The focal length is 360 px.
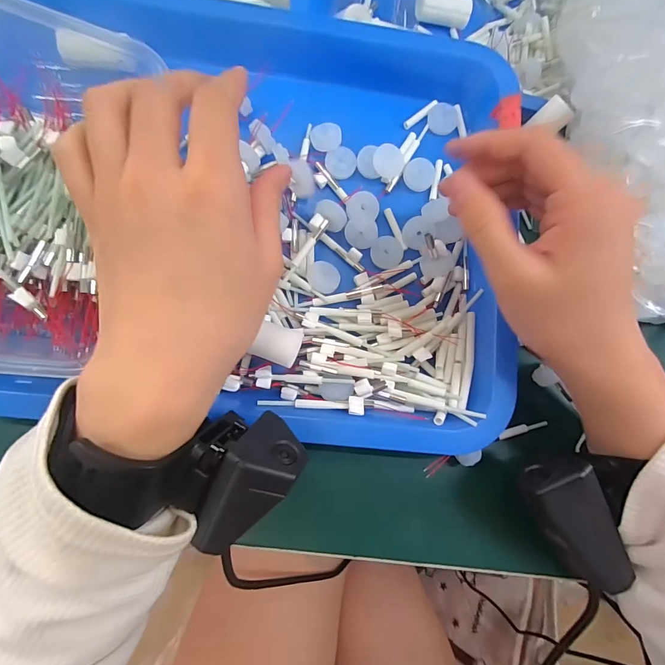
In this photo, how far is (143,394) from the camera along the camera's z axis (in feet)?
0.449

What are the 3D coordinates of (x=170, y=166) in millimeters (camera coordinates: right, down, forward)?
(-58, -60, 131)

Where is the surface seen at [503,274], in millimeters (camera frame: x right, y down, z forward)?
(79, -27, 162)

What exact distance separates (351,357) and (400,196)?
0.116 metres

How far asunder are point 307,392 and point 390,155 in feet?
0.539

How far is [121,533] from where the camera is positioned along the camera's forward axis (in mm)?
136

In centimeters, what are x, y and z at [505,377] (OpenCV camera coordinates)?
(9.7, 2.5, 20.0)

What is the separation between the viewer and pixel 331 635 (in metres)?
0.347

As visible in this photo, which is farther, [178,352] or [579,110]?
[579,110]

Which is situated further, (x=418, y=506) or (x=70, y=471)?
(x=418, y=506)

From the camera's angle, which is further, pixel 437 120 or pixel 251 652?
pixel 251 652

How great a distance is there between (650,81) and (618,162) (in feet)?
0.157

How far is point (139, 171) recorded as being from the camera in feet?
0.429

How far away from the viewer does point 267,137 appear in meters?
0.229

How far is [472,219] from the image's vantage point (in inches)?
6.56

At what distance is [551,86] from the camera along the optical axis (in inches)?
10.72

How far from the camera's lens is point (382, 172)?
24.0 centimetres

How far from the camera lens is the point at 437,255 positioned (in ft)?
0.737

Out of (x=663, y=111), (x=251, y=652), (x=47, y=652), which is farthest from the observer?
(x=251, y=652)

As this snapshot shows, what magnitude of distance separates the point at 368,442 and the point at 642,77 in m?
0.273

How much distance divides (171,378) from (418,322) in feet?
0.479

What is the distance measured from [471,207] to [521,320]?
2.31 inches

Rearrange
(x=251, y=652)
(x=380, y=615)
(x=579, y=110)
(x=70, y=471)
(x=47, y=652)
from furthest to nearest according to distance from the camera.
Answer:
1. (x=380, y=615)
2. (x=251, y=652)
3. (x=579, y=110)
4. (x=47, y=652)
5. (x=70, y=471)
